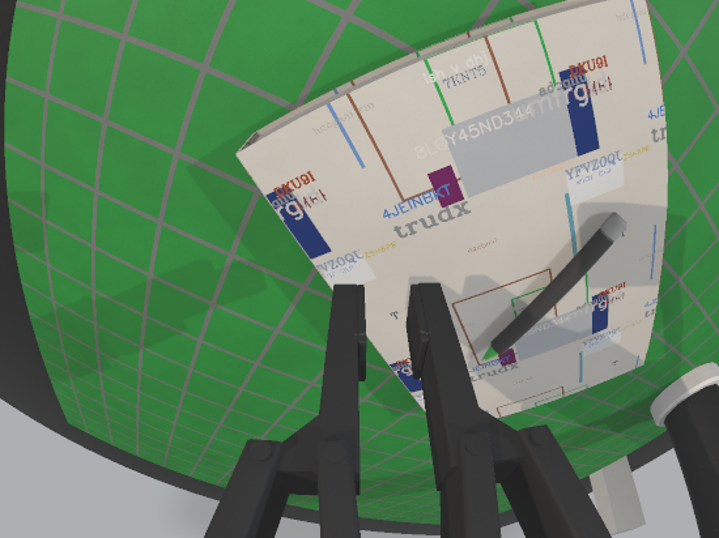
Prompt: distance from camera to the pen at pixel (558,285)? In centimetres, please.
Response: 13.8 cm

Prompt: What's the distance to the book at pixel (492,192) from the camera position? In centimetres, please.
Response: 12.1 cm

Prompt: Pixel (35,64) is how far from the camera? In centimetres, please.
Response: 10.4 cm

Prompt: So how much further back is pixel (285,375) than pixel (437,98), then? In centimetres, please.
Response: 13.3 cm

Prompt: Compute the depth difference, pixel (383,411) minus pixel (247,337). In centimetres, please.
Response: 5.1 cm

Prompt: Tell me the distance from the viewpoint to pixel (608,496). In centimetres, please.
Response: 161.6 cm

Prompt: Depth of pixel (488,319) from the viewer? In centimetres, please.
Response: 16.1 cm

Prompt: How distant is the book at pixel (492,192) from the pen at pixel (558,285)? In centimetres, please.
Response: 5.3 cm

